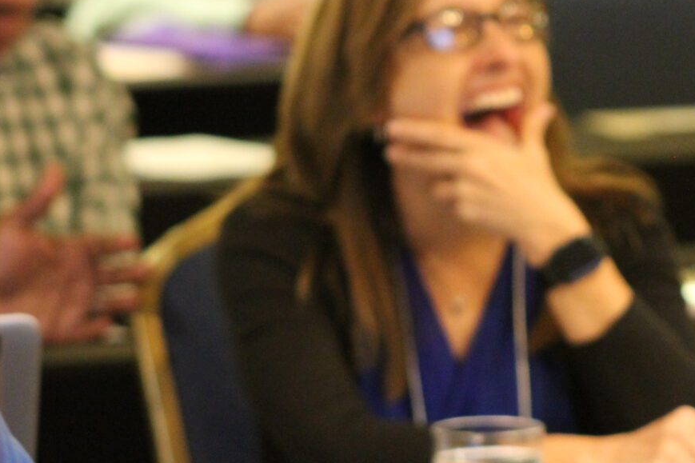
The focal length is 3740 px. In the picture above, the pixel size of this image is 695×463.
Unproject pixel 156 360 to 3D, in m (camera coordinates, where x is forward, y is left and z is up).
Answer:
(3.71, 0.19, -0.13)

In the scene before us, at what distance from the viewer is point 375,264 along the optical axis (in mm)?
3694

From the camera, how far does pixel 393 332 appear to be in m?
3.64

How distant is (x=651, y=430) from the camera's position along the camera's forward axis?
10.4ft

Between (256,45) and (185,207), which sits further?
(256,45)

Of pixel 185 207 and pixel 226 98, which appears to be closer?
pixel 185 207

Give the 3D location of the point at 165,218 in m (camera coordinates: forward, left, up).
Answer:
(5.65, 0.27, 0.02)

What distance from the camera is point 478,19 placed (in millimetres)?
3691

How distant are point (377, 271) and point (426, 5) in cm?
27

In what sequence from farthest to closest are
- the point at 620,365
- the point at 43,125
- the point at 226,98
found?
the point at 226,98 → the point at 43,125 → the point at 620,365

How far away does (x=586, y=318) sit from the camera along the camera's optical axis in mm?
3577

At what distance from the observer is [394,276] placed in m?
3.73

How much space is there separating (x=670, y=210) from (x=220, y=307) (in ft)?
8.01

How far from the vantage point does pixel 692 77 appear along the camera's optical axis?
277 inches

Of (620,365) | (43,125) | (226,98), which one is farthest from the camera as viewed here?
(226,98)

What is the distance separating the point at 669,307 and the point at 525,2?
13.4 inches

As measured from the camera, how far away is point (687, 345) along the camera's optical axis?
148 inches

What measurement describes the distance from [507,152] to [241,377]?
13.3 inches

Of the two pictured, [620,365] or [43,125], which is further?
[43,125]

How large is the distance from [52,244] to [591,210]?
72cm

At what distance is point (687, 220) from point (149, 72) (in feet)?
4.51

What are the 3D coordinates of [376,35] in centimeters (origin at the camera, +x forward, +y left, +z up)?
(370, -3, 19)

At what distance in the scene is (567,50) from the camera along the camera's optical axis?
7.00 meters
